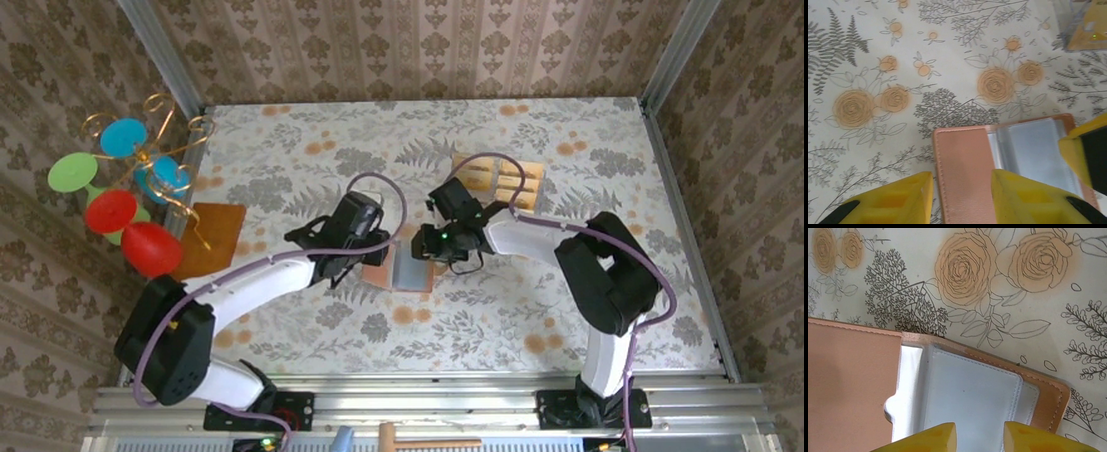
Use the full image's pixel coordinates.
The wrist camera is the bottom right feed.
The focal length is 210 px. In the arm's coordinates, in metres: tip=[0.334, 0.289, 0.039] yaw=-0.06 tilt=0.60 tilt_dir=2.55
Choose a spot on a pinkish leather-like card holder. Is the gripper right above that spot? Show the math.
Pinkish leather-like card holder: pixel (855, 385)
Going straight down, the gripper lands at: (998, 415)
Offset right in the image ≈ -0.087 m
Offset up in the image ≈ 0.012 m
Image right, in the arm's axes = (cos(yaw), sin(yaw)) = (cos(-0.06), sin(-0.06)) = (0.998, -0.060)
Image up, in the arm's axes = (-sin(yaw), cos(yaw)) = (0.060, 0.998)
Move = offset right × image right + offset up × image up = -0.087 × (0.998, -0.060) + 0.012 × (0.060, 0.998) = (-0.086, 0.017) m
Target = tip + move = (0.334, 0.289) + (-0.086, 0.017) = (0.248, 0.306) m
Distance to move = √((-0.086)² + 0.017²) = 0.088 m
Lined up (within 0.02 m)? 0.088 ≥ 0.02, so no
